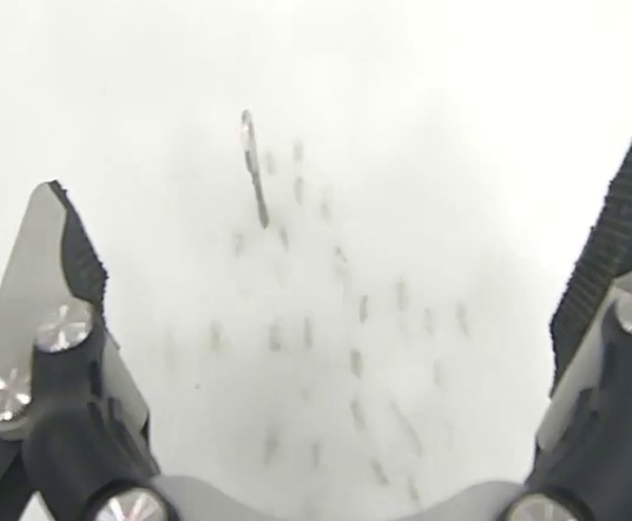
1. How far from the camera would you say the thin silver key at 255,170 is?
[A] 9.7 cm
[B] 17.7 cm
[B]
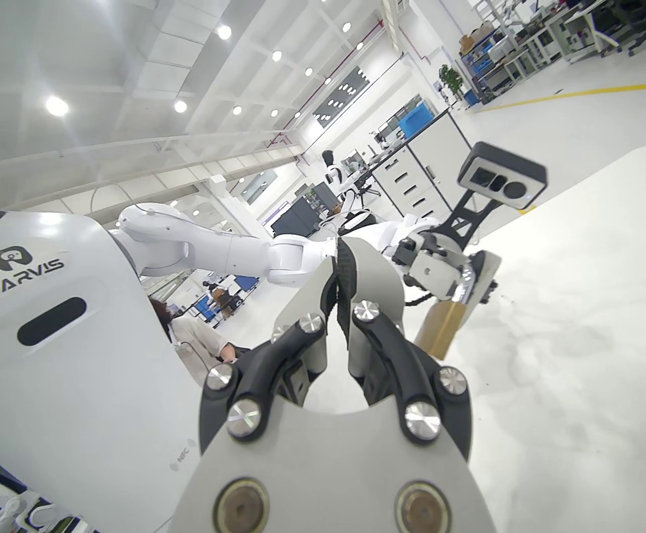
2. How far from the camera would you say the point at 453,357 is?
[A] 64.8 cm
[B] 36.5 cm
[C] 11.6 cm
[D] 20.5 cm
[B]
